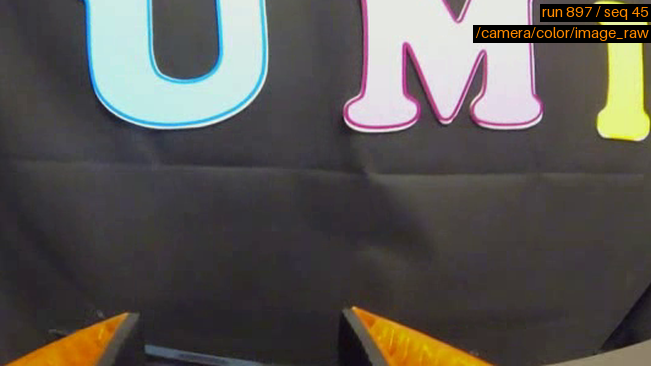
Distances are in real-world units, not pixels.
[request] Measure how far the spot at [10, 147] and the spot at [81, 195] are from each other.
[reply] about 17 centimeters
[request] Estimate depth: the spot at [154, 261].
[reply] about 60 centimeters
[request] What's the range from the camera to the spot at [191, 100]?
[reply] about 54 centimeters
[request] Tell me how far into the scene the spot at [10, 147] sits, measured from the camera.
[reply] about 52 centimeters
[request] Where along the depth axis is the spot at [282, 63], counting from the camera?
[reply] about 54 centimeters
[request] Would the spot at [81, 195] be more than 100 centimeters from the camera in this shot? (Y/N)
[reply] N
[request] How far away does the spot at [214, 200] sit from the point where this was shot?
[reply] about 58 centimeters
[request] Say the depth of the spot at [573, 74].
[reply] about 58 centimeters
